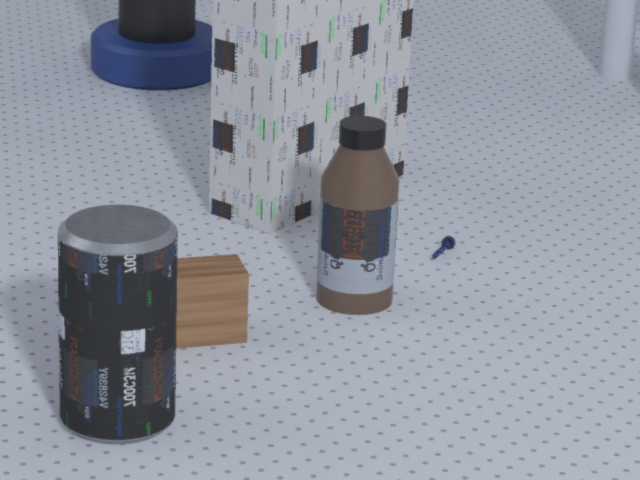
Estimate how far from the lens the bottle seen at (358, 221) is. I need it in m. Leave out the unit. 1.30
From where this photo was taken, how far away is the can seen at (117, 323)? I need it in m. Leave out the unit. 1.12
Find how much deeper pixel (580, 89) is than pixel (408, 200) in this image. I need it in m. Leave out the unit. 0.26
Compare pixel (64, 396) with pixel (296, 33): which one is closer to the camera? pixel (64, 396)
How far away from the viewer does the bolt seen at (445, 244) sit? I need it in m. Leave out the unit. 1.43
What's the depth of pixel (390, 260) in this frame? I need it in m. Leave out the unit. 1.33
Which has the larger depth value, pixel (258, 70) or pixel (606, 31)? pixel (606, 31)
